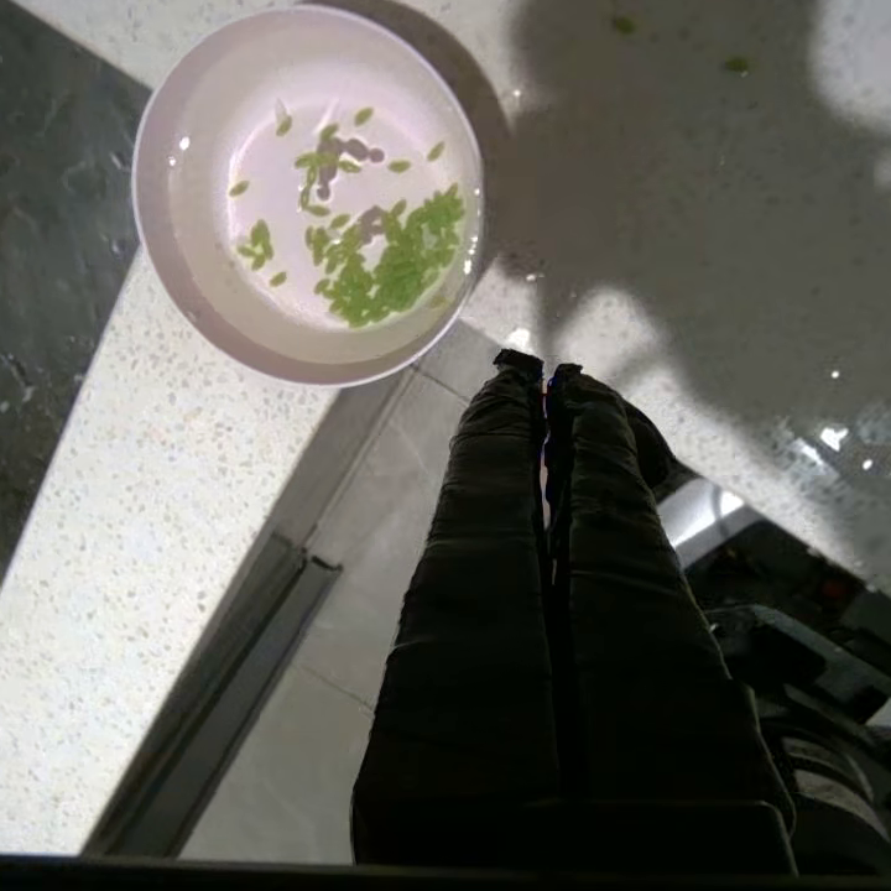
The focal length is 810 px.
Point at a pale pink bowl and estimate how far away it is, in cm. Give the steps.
Location: (191, 261)
Edge pixels: (134, 180), (483, 209)
Span in pixels = sqrt((483 - 134)**2 + (209 - 180)**2) = 350 px
True span ~ 12.3 cm
Distance = focal length * true span / span in pixels = 810 * 12.3 / 350 = 28.5 cm
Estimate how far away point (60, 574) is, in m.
0.39
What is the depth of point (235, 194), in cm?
29.7
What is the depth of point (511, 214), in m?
0.29
